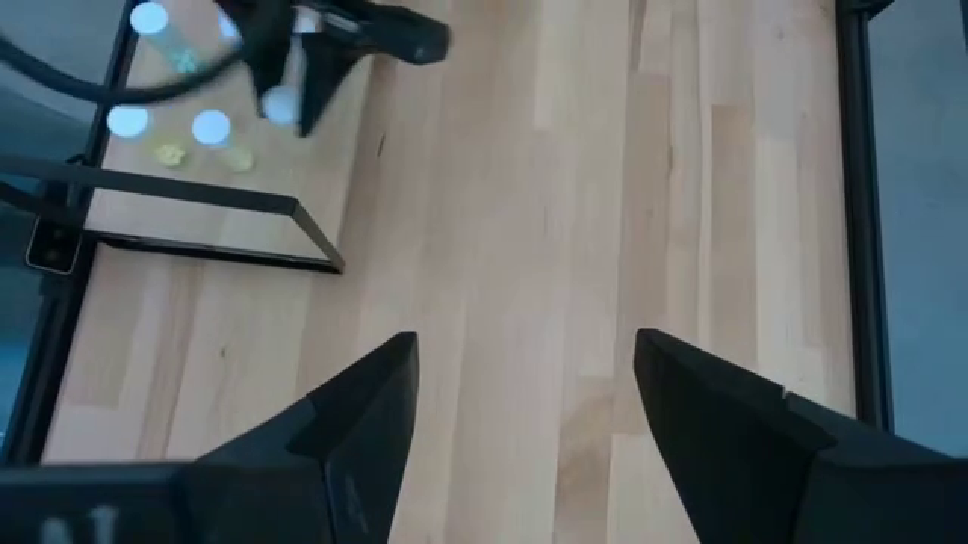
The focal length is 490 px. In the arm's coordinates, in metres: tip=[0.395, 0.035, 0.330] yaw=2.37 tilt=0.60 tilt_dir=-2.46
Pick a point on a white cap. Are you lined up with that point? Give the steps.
White cap: pixel (209, 126)
Spot straight below the gripper: (465, 379)
Offset right in the picture ≈ -0.192 m
Offset up in the picture ≈ 0.174 m
Picture right, in the arm's axes = (cos(yaw), sin(yaw)) = (cos(2.37), sin(2.37)) = (-0.717, 0.697)
Picture up, in the arm's axes = (-sin(yaw), cos(yaw)) = (-0.697, -0.717)
Move = offset right × picture right + offset up × picture up = -0.192 × (-0.717, 0.697) + 0.174 × (-0.697, -0.717) = (0.016, -0.259) m
Target = tip + move = (0.395, 0.035) + (0.016, -0.259) = (0.411, -0.224) m
Distance to move = √(0.016² + (-0.259)²) = 0.259 m
Lined up (within 0.02 m)? 0.259 ≥ 0.02, so no
